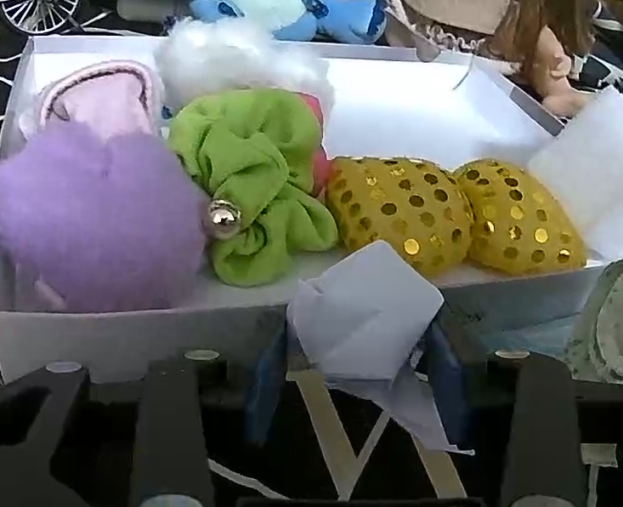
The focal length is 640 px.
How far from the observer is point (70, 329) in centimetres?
17.5

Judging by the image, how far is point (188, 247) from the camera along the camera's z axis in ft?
0.730

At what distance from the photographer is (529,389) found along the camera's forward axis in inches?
3.38

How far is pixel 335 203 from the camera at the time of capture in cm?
26.7

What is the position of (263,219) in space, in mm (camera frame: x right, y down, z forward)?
(-18, -13, 242)

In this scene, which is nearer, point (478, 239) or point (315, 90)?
point (478, 239)

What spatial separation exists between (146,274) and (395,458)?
0.102m

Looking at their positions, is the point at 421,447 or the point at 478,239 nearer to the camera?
the point at 421,447

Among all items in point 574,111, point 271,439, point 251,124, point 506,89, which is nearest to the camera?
point 271,439

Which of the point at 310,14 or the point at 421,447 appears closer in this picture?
the point at 421,447

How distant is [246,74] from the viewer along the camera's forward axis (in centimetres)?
28.2

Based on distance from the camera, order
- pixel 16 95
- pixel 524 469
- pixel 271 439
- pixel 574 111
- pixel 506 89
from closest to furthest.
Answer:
pixel 524 469, pixel 271 439, pixel 16 95, pixel 506 89, pixel 574 111

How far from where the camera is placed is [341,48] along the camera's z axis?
1.295 ft

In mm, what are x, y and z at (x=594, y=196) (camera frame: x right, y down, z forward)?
(133, -25, 278)

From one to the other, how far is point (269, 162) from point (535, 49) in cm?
32.3

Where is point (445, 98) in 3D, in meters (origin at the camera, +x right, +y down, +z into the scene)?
(0.093, -0.107, 0.422)

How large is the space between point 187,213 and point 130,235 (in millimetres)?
23

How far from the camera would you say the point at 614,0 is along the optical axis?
0.566 meters

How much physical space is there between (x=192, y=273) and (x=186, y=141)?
0.180ft

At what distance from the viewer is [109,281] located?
8.07 inches

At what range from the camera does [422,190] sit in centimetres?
26.2

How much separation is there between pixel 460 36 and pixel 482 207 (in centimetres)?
26.8

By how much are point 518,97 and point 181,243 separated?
26.7 centimetres
